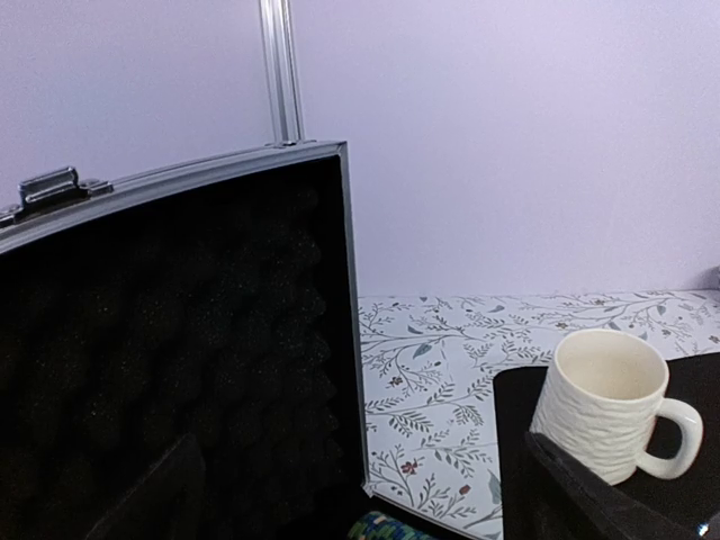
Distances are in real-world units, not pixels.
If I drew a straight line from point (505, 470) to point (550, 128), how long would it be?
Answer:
About 15.7 in.
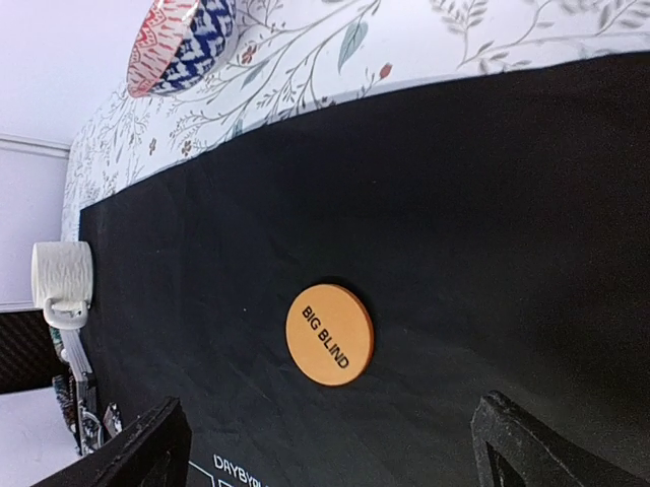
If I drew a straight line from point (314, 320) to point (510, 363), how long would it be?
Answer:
About 3.6 in.
